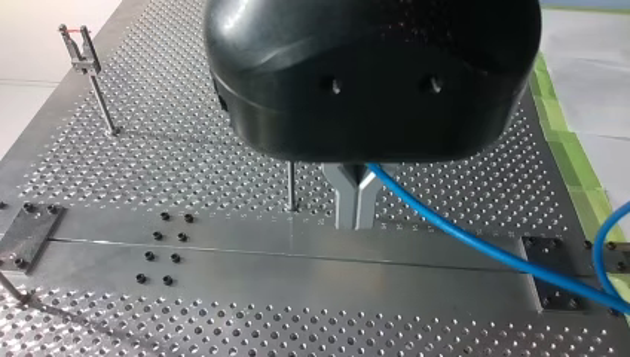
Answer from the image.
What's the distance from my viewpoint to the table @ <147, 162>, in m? Looks like 0.638 m.
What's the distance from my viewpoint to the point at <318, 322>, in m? Looks like 0.483 m.
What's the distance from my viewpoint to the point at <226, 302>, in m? Looks like 0.496 m.
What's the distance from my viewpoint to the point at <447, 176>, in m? Looks like 0.637 m.
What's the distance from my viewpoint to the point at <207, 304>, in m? Looks like 0.494 m.
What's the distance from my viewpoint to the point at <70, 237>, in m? Looks like 0.549 m.
